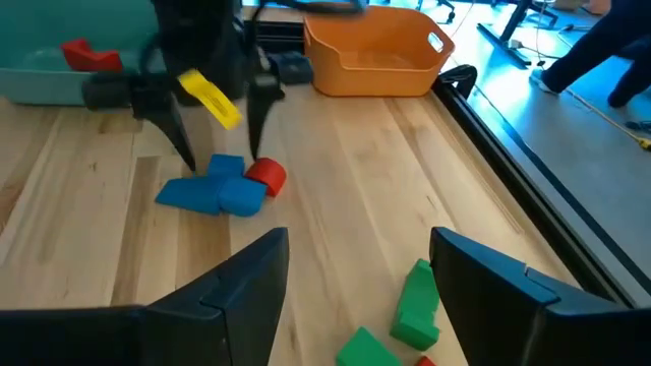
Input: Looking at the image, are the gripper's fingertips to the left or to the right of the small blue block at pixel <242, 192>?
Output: right
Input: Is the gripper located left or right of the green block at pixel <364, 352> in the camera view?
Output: left
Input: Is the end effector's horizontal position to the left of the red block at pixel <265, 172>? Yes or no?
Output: No
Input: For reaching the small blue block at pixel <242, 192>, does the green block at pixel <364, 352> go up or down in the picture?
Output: up
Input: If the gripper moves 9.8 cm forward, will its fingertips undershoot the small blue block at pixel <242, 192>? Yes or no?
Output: Yes
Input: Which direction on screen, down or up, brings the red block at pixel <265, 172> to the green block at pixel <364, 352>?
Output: down
